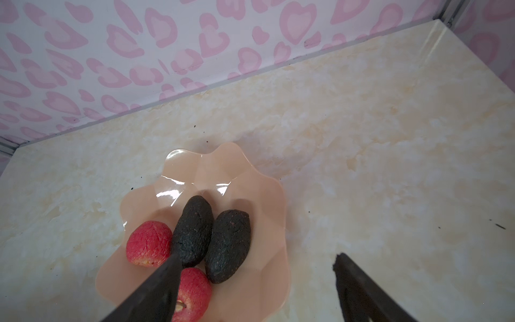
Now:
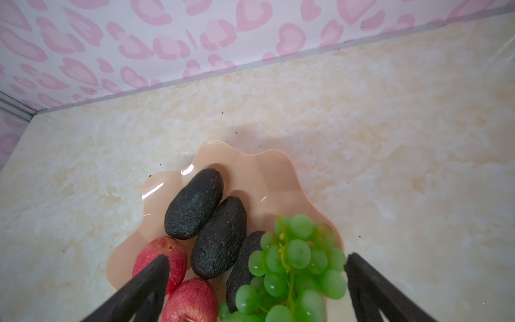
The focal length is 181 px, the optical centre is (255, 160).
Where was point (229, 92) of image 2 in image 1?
[200, 108]
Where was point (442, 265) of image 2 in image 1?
[371, 224]
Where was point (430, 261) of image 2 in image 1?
[362, 222]
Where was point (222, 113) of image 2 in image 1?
[194, 126]
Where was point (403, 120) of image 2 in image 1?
[338, 116]
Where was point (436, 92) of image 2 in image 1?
[361, 92]
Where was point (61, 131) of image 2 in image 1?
[44, 160]
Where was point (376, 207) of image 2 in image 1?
[320, 187]
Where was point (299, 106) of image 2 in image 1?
[258, 113]
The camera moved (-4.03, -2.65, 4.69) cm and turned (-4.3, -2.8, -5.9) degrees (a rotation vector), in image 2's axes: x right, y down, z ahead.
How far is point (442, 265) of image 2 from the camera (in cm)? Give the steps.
In image 1: (371, 224)
Lens distortion: small, but non-square pixels can throw off triangulation
Depth ≈ 18.7 cm
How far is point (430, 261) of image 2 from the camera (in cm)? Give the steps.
In image 1: (362, 222)
Lens distortion: small, but non-square pixels can throw off triangulation
Depth ≈ 19.1 cm
